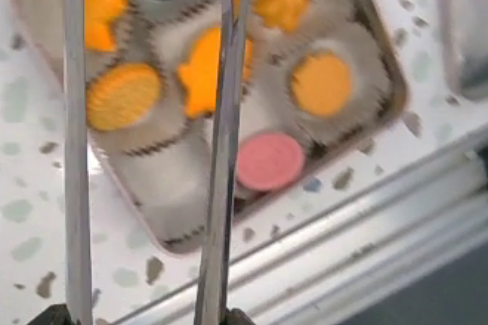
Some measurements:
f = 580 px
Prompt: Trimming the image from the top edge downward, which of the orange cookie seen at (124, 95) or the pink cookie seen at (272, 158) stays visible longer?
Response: The pink cookie.

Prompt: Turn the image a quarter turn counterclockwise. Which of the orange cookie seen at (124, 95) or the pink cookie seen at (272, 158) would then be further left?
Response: The orange cookie.

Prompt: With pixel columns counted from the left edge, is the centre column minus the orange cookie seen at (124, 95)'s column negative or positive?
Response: Positive.

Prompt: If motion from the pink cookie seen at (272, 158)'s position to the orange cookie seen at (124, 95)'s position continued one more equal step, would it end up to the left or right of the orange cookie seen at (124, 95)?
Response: Left.

